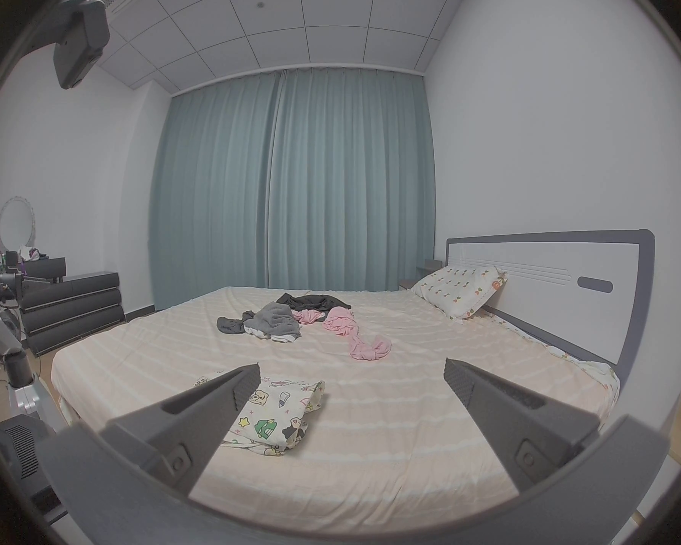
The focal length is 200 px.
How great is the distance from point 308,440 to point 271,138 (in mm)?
2309

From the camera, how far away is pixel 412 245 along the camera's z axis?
6.239ft

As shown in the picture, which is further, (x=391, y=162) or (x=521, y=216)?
(x=391, y=162)

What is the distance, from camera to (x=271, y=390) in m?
0.36

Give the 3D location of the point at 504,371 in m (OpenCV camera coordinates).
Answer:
(0.484, 0.298, 0.437)

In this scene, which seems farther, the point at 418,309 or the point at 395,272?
the point at 395,272

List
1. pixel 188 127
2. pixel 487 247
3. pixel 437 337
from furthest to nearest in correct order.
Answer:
pixel 188 127 > pixel 487 247 > pixel 437 337

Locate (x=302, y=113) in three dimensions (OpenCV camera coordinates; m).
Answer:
(-0.407, -1.660, 1.690)

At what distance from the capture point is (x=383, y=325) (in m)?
0.87

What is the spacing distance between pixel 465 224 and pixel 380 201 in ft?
2.70

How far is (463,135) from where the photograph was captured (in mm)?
1177

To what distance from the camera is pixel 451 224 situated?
4.967ft

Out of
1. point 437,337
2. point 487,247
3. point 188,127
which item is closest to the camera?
point 437,337

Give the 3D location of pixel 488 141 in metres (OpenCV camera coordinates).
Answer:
(0.953, -0.844, 0.921)

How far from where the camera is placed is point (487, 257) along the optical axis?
102.2 cm

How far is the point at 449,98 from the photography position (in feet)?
4.11

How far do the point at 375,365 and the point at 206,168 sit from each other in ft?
8.01

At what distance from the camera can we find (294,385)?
15.09 inches

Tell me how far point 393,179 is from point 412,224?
1.614 ft

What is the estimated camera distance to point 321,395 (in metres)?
0.40

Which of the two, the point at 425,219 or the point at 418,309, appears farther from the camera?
the point at 425,219

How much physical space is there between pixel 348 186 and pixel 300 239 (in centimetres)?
68.2

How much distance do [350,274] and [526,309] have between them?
1.45 metres
